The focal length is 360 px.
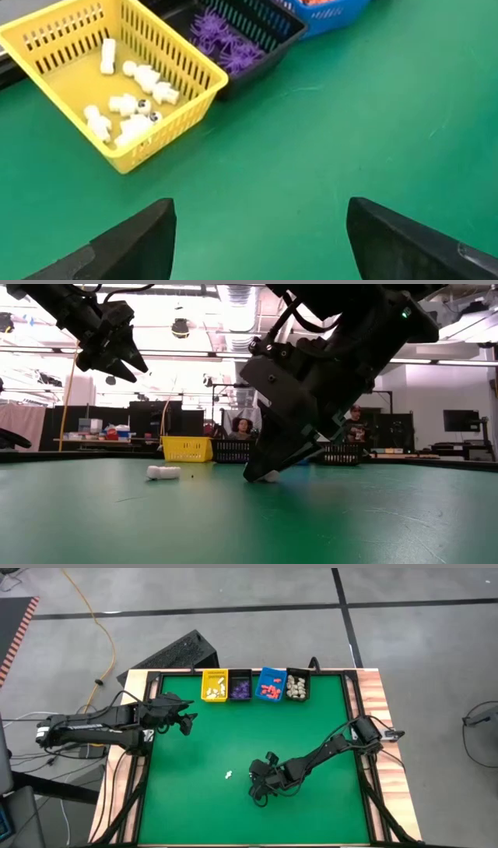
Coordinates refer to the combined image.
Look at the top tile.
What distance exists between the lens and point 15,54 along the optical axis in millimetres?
254

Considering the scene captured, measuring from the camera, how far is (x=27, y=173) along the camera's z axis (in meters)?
0.261

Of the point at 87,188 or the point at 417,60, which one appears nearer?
the point at 87,188

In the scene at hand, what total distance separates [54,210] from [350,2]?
13.54 inches

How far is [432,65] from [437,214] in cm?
19.6

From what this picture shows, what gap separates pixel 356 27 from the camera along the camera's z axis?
44.6 centimetres

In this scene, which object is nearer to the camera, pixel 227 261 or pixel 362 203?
pixel 362 203

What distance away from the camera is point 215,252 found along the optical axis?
259 mm

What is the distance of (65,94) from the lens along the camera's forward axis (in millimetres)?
300

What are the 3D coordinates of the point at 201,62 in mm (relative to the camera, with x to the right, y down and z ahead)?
(-38, -61, 287)

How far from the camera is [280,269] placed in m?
0.262

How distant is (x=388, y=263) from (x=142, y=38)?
11.59 inches

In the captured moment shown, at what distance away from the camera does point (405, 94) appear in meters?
0.398

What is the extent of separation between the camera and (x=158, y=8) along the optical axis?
370 mm

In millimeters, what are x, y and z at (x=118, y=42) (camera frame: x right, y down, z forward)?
(-125, -93, 340)

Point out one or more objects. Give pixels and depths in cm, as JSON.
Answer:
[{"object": "yellow bin", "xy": [117, 72], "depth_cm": 32.5}]

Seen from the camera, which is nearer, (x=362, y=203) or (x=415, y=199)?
(x=362, y=203)

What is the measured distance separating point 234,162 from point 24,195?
163 millimetres
